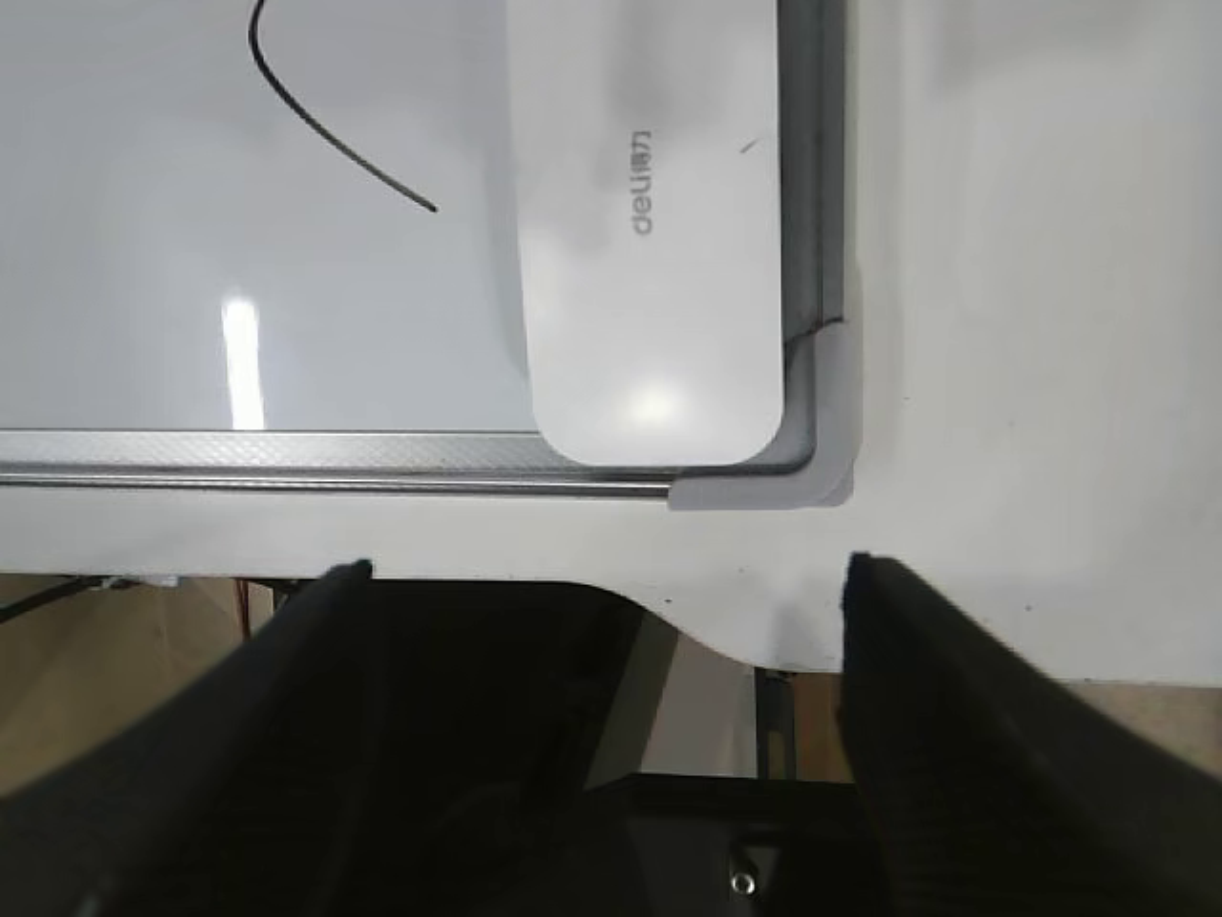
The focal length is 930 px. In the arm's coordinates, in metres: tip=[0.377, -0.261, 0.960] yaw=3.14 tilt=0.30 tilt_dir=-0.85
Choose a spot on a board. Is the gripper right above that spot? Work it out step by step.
Board: at (440, 325)
Where the gripper would land: (686, 447)
Gap right in the image ~ -0.070 m
Gap up in the image ~ 0.025 m
Image right, in the arm's axes = (cos(yaw), sin(yaw)) = (cos(3.14), sin(3.14)) = (-1.000, 0.002)
Image up, in the arm's axes = (-sin(yaw), cos(yaw)) = (-0.002, -1.000)
Move = gap right * image right + gap up * image up = -0.070 * (-1.000, 0.002) + 0.025 * (-0.002, -1.000) = (0.070, -0.025) m
Target = tip + move = (0.377, -0.261) + (0.070, -0.025) = (0.447, -0.286) m
Distance to move = sqrt(0.070**2 + (-0.025)**2) = 0.074 m
Lined up (within 0.02 m)? 0.074 >= 0.02, so no
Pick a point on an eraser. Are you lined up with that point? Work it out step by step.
Eraser: at (650, 247)
Where the gripper would land: (686, 447)
Gap right in the image ~ -0.009 m
Gap up in the image ~ 0.046 m
Image right, in the arm's axes = (cos(yaw), sin(yaw)) = (cos(3.14), sin(3.14)) = (-1.000, 0.002)
Image up, in the arm's axes = (-sin(yaw), cos(yaw)) = (-0.002, -1.000)
Move = gap right * image right + gap up * image up = -0.009 * (-1.000, 0.002) + 0.046 * (-0.002, -1.000) = (0.009, -0.046) m
Target = tip + move = (0.377, -0.261) + (0.009, -0.046) = (0.386, -0.307) m
Distance to move = sqrt(0.009**2 + (-0.046)**2) = 0.047 m
Lined up (within 0.02 m)? 0.047 >= 0.02, so no
